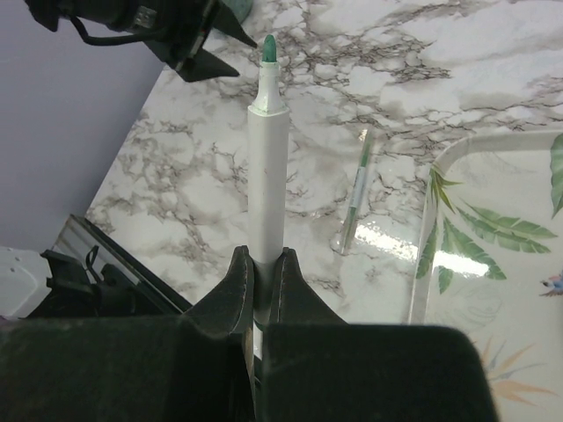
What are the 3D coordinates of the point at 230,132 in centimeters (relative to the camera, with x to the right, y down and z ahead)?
(-8.3, -12.4, 53.3)

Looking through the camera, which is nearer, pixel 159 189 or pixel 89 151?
pixel 159 189

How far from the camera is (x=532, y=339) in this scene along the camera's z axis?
0.883 ft

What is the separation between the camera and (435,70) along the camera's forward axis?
39.0 cm

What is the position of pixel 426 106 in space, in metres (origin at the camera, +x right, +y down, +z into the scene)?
(0.159, -0.118, 0.383)

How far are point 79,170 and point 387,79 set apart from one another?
59.6 centimetres

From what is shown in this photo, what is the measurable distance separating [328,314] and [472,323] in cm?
27.0

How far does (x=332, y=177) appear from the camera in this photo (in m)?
0.42

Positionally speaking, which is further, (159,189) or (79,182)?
(79,182)

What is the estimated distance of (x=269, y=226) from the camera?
0.12 m

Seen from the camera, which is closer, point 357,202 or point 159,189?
point 357,202

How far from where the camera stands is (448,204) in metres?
0.34

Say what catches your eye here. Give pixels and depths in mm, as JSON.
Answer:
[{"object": "white pen", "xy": [266, 176], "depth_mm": 106}]

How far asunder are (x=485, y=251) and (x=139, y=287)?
46.3 centimetres

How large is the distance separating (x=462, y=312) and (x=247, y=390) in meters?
0.29

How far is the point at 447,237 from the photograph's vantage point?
326 millimetres

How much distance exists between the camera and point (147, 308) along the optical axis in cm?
49.4

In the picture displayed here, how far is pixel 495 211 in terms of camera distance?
31.1 centimetres
